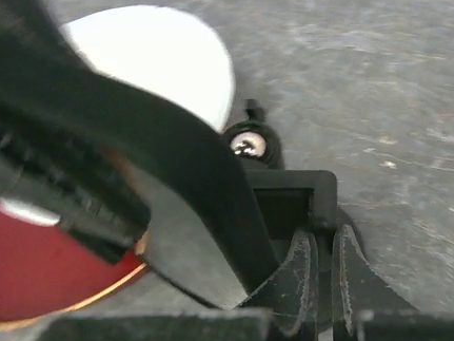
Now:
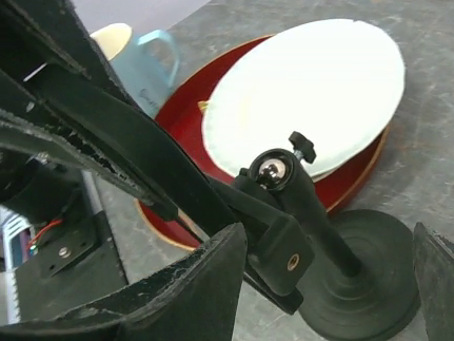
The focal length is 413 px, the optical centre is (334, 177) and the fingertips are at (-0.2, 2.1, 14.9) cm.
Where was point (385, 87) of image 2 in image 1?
[210, 82]
